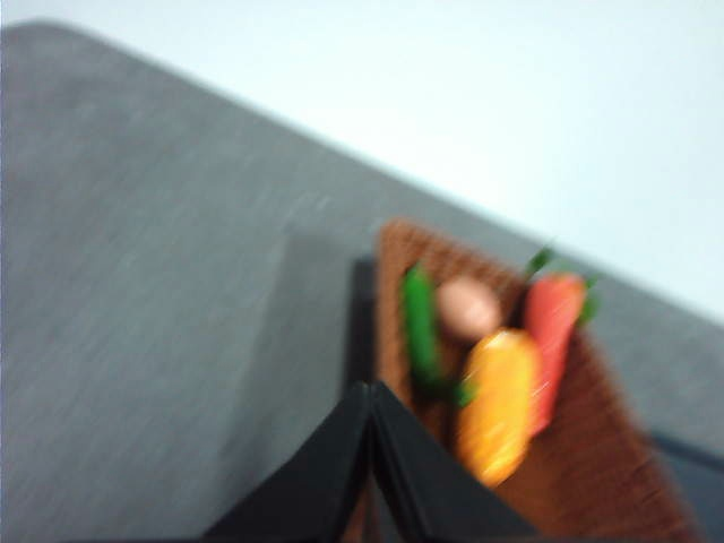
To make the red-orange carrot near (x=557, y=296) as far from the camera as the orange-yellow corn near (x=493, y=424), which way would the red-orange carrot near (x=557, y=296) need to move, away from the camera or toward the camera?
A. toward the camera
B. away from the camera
A.
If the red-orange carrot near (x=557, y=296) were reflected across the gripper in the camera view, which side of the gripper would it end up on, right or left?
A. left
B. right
A.
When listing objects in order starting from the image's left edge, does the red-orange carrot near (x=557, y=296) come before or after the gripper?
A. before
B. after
B.
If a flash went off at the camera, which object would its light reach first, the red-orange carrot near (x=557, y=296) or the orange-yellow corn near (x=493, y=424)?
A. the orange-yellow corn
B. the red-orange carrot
A.
